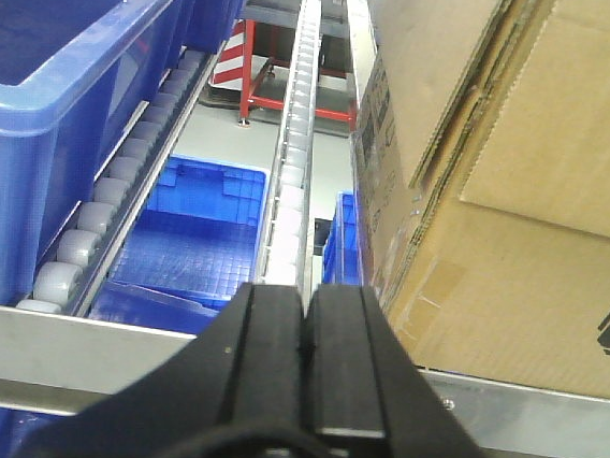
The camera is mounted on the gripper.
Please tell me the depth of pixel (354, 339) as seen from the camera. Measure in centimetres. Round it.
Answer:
9 centimetres or so.
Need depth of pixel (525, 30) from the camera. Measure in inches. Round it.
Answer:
I'd say 8 inches.
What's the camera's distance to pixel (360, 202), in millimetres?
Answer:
487 millimetres or so.
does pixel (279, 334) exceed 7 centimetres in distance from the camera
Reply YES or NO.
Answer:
YES
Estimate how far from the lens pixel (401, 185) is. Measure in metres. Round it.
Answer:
0.32 metres, roughly.
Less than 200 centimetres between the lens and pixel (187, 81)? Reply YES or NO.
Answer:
YES
